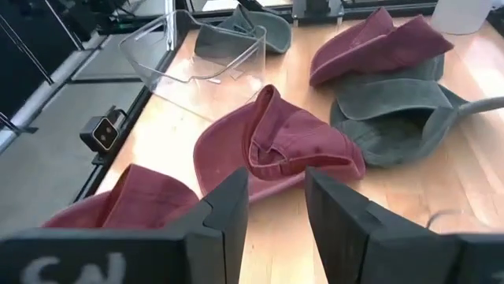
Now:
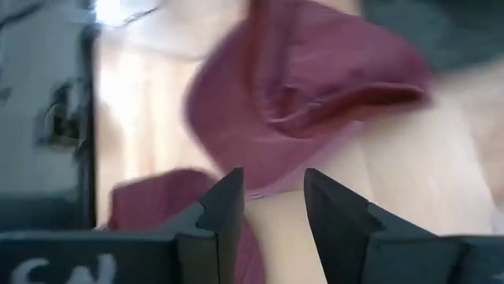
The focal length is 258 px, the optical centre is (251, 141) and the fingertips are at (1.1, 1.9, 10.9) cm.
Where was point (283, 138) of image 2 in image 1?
[256, 179]
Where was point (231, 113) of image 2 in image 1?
[229, 156]
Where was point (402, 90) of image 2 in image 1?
[342, 159]
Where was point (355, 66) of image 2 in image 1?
[317, 144]
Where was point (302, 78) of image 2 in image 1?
[282, 145]
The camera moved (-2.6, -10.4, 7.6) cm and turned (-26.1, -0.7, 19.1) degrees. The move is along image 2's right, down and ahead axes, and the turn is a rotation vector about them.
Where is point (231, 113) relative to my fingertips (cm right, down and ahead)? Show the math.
Same point in image 1: (229, 156)
Lens distortion: small
With the camera's turn undone = (229, 156) rotated by (26.1, 0.7, -19.1) degrees = (217, 42)
Disparity in y = 42 - 113 = -71 px
Pixels from centre = 42 - 141 = -99 px
Depth = (focal length × move down - pixels from centre × move ahead) / disparity = (258 × (-10.4) - (-99) × 7.6) / (-71) = (-2683.2 - (-752.4)) / (-71) = -1930.8 / (-71) = 27.2 cm
Right of the camera = (x - centre x) × depth / focal length = (231 - 251) × 27.2 / 258 = -2.1 cm
Down from the camera = (y - centre y) × depth / focal length = (113 - 141) × 27.2 / 258 = -3.0 cm
From the fingertips = (right, down, depth) - fingertips = (-2.1, -3.0, 27.2) - (1.1, 1.9, 10.9) = (-3.2, -4.9, 16.3) cm
Between the fingers? no
